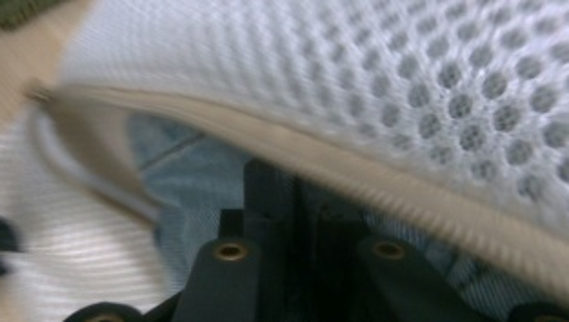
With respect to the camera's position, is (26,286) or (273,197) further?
(26,286)

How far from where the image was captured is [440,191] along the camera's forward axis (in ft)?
0.257

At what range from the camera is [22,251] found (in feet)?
0.447

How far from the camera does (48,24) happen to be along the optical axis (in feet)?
0.619

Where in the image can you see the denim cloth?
[182, 171]

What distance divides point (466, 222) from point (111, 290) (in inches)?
4.21

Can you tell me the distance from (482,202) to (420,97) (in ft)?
0.075

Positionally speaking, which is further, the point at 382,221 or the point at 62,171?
the point at 62,171

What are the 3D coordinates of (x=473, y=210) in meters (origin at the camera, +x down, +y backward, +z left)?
(0.009, -0.076, -0.035)

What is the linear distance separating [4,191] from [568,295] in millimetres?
174

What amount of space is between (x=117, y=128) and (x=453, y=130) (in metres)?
0.111

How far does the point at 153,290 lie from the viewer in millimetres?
121

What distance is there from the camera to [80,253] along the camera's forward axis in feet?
0.458

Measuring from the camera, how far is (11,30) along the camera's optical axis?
185 mm

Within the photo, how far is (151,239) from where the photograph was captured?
0.132 metres

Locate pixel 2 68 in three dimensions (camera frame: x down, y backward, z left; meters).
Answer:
(-0.044, -0.174, 0.134)

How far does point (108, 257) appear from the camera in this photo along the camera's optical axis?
13.7 cm

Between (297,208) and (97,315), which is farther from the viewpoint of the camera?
(297,208)
